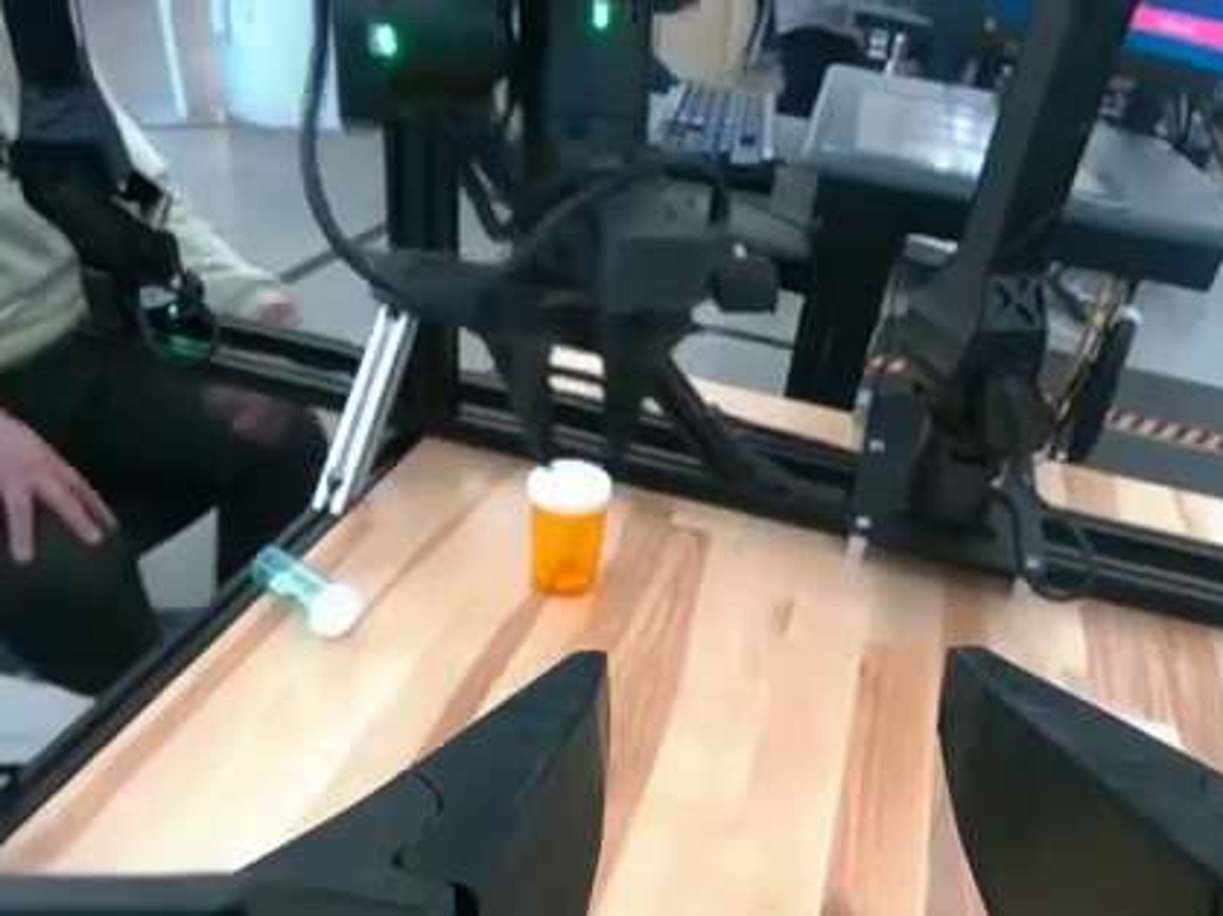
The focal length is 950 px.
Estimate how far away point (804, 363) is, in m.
1.023
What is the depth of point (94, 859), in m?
0.370
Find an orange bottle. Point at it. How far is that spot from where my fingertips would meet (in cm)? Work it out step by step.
Where the fingertips would meet: at (782, 688), depth ≈ 10.9 cm
Orange bottle: at (570, 532), depth ≈ 52.0 cm
Ahead = object depth − fingertip depth = 52.0 − 10.9 = 41.1 cm
Right of the fingertips ≈ -7.7 cm
Down from the fingertips ≈ -1.6 cm
Total distance = √(ahead² + right² + down²) = √(41.1² + (-7.7)² + (-1.6)²) = 41.8 cm
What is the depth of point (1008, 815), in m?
0.086
